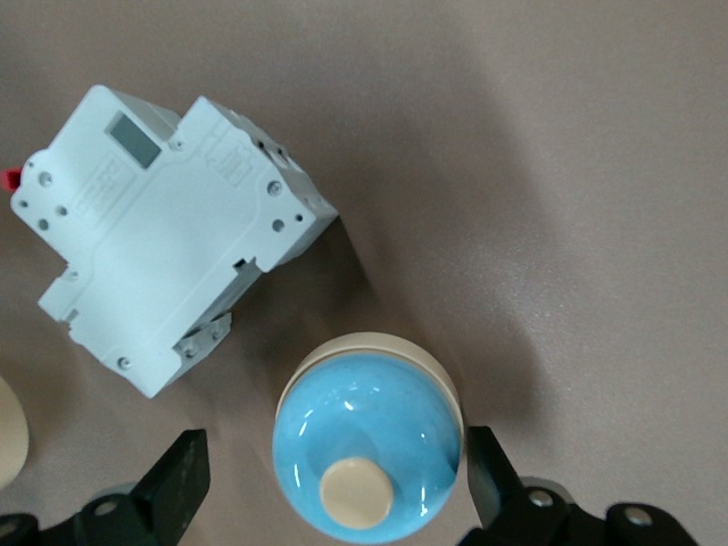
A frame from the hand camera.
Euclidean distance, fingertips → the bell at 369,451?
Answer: The gap is 4.9 centimeters.
